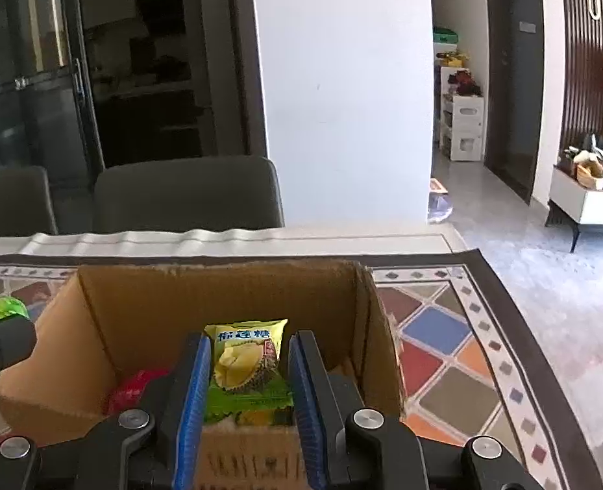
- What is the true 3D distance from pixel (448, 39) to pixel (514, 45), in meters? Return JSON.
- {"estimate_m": 0.92}
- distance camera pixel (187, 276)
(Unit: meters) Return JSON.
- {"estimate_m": 0.29}
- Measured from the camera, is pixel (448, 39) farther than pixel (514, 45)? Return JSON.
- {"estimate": true}
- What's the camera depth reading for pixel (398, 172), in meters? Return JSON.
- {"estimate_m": 1.41}
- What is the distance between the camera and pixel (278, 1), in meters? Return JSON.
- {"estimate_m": 1.13}
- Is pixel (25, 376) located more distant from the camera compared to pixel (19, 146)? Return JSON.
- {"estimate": false}
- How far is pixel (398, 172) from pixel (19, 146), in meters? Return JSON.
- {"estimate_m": 1.68}
